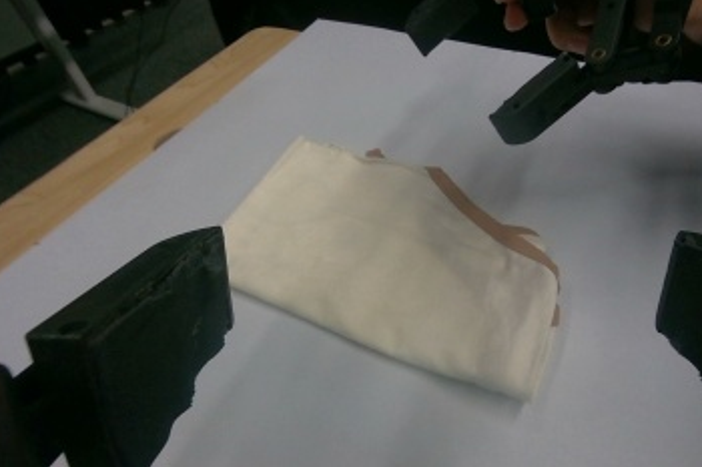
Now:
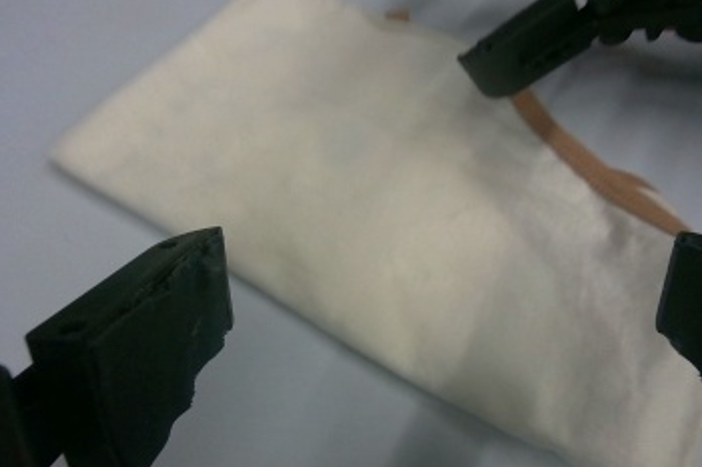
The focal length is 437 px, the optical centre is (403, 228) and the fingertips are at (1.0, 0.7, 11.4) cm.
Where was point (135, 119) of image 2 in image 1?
[231, 238]
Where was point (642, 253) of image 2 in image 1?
[519, 272]
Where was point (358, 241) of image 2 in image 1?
[361, 288]
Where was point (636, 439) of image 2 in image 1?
[508, 365]
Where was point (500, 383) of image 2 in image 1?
[440, 350]
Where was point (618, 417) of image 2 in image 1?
[499, 356]
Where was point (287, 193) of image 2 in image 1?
[320, 267]
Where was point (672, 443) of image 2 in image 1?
[526, 364]
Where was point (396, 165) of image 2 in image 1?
[380, 243]
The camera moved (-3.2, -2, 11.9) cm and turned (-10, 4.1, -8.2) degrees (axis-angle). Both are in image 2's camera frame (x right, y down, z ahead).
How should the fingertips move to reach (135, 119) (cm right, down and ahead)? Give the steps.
In image 1: (231, 238)
Lens distortion: small
Without the rotation = (231, 238) rotated by (10, -4.1, 8.2) degrees = (197, 132)
Disparity in x = 197 - 135 = 62 px
Pixels from centre = 197 - 403 = -206 px
Depth = (focal length · move right - pixels from centre · move ahead) / disparity = (437 · (-3.2) - (-206) · 11.9) / 62 = (-1398.4 - (-2451.4)) / 62 = 1053 / 62 = 17.0 cm
Right of the camera ≈ -10.6 cm
Down from the camera ≈ -4.3 cm
Offset = (right, down, depth) - fingertips = (-10.6, -4.3, 17.0) - (1.0, 0.7, 11.4) = (-11.6, -5.0, 5.6) cm
Between the fingers? no
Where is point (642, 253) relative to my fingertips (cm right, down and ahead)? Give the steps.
In image 1: (519, 272)
Lens distortion: small
Without the rotation = (519, 272) rotated by (10, -4.1, 8.2) degrees = (484, 209)
Disparity in x = 484 - 642 = -158 px
Pixels from centre = 484 - 403 = 81 px
Depth = (focal length · move right - pixels from centre · move ahead) / disparity = (437 · (-3.2) - 81 · 11.9) / (-158) = (-1398.4 - 963.9) / (-158) = -2362.3 / (-158) = 15.0 cm
Right of the camera = (x - centre x) · depth / focal length = (642 - 403) · 15.0 / 437 = 8.2 cm
Down from the camera = (y - centre y) · depth / focal length = (253 - 228) · 15.0 / 437 = 0.9 cm
Offset = (right, down, depth) - fingertips = (8.2, 0.9, 15.0) - (1.0, 0.7, 11.4) = (7.2, 0.2, 3.6) cm
Between the fingers? no
